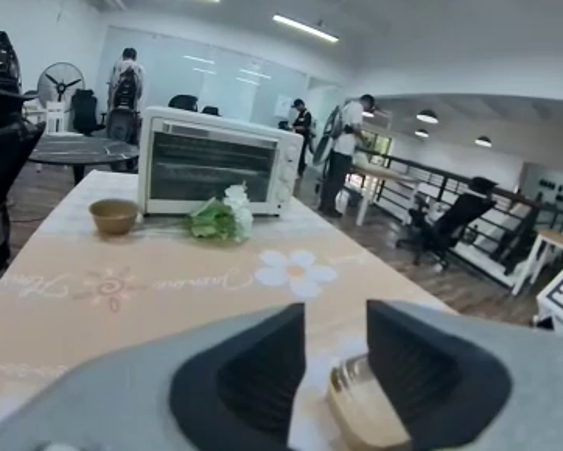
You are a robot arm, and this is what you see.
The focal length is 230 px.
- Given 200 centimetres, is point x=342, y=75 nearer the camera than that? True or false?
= false
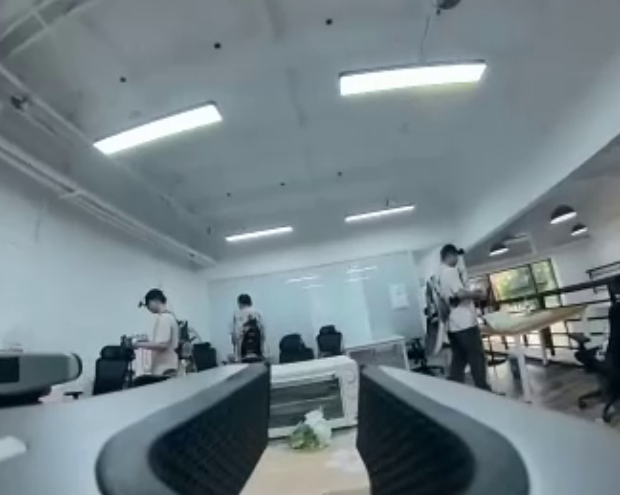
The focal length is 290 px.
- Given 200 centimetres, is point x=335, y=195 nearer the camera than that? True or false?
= false
